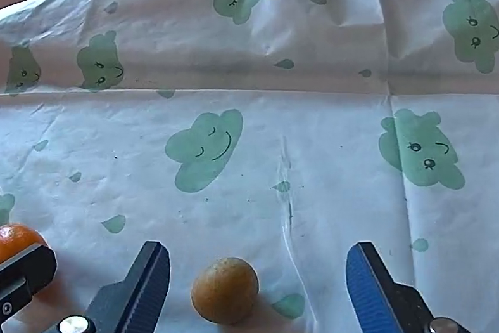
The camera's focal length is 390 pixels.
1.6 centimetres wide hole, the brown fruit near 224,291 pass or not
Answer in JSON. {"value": false}
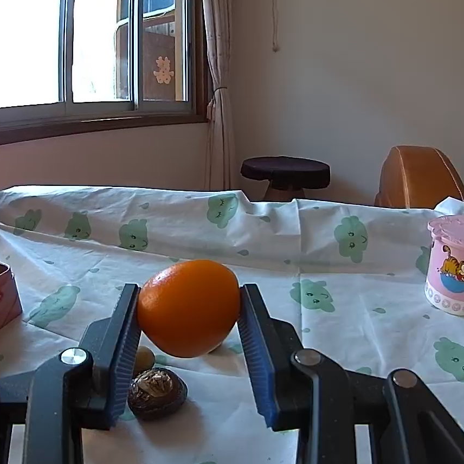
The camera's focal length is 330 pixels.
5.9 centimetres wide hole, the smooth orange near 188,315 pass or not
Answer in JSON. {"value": true}
